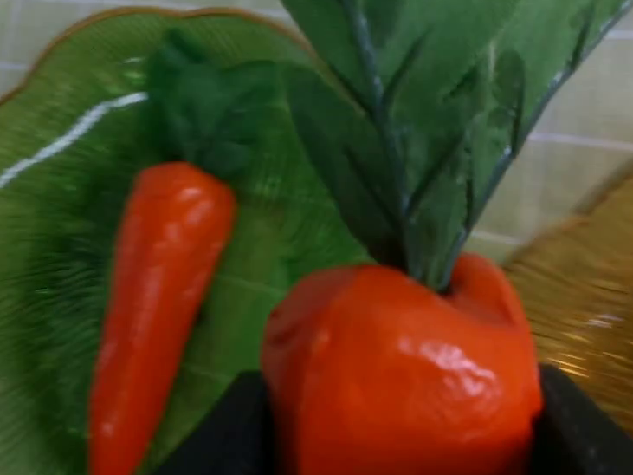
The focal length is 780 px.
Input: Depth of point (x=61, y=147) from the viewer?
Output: About 37.4 cm.
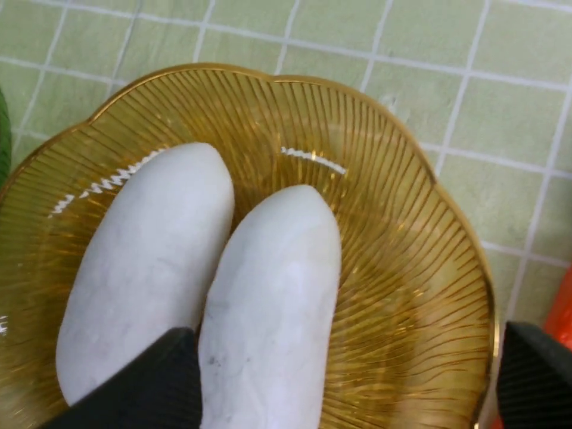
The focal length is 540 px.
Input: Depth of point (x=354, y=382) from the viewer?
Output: About 24.6 cm.
